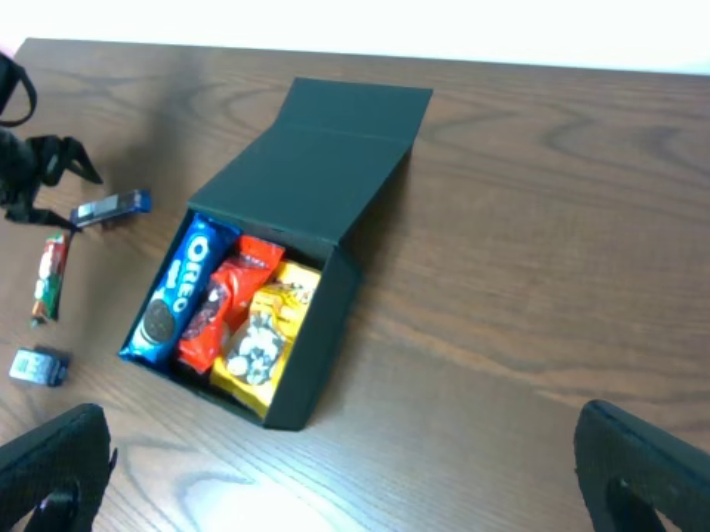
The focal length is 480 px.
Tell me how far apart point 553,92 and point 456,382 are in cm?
33.1

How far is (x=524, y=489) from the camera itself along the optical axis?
0.410m

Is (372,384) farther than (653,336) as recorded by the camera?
Yes

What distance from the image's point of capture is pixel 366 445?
463 mm

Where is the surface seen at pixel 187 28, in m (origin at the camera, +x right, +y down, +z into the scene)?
(-0.267, -0.378, 0.747)

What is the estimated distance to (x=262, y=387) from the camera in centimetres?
46.5

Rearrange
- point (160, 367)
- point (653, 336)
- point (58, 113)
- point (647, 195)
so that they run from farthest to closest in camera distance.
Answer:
1. point (58, 113)
2. point (160, 367)
3. point (647, 195)
4. point (653, 336)

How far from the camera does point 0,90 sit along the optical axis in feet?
1.697

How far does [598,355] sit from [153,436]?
47.4 centimetres

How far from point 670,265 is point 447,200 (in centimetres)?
21.4

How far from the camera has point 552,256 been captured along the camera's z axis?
469mm

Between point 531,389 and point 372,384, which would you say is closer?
point 531,389

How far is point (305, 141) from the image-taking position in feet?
1.946

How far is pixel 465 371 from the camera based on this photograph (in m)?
0.458

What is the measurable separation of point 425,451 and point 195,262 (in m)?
0.303

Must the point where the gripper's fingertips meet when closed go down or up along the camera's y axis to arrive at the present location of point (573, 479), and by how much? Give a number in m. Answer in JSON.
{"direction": "down", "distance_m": 0.142}

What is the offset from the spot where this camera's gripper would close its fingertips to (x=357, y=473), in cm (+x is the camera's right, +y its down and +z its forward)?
(0.6, 16.4, 36.2)

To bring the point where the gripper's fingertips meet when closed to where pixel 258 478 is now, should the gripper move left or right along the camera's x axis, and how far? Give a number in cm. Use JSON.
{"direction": "left", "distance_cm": 9.5}

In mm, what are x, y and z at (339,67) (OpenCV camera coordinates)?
(-21, -268, 644)

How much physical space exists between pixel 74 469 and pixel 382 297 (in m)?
0.436

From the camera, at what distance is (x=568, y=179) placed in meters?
0.490

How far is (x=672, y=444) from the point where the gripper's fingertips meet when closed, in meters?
0.057

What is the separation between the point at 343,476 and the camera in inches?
18.12

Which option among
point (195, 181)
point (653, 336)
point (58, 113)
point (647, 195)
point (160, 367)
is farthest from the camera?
point (58, 113)

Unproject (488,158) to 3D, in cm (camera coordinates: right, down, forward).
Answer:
(14.5, -11.7, 52.7)

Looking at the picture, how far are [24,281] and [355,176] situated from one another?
1.798 ft

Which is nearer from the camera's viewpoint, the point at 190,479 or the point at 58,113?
the point at 190,479
